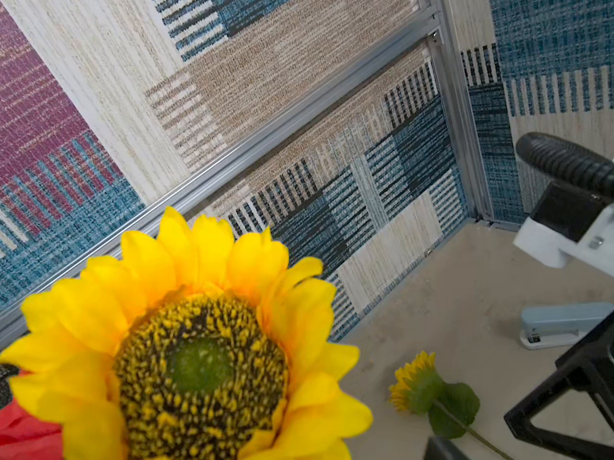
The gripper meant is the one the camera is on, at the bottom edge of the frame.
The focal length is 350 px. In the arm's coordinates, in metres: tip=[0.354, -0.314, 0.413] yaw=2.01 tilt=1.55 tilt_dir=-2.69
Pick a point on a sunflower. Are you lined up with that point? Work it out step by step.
Sunflower: at (420, 385)
Going straight down, the gripper lands at: (277, 453)
Error right in the picture ≈ 0.045 m
Error up in the picture ≈ 0.284 m
Picture right, in the arm's axes = (cos(yaw), sin(yaw)) = (cos(2.01), sin(2.01)) = (-0.425, 0.905)
Picture up, in the arm's axes = (-sin(yaw), cos(yaw)) = (-0.905, -0.425)
Move = error right × picture right + error up × picture up = 0.045 × (-0.425, 0.905) + 0.284 × (-0.905, -0.425) = (-0.276, -0.080) m
Goal = tip + move = (0.354, -0.314) + (-0.276, -0.080) = (0.078, -0.394) m
Length of the move = √((-0.276)² + (-0.080)²) = 0.287 m
Lined up (within 0.02 m)? 0.287 ≥ 0.02, so no
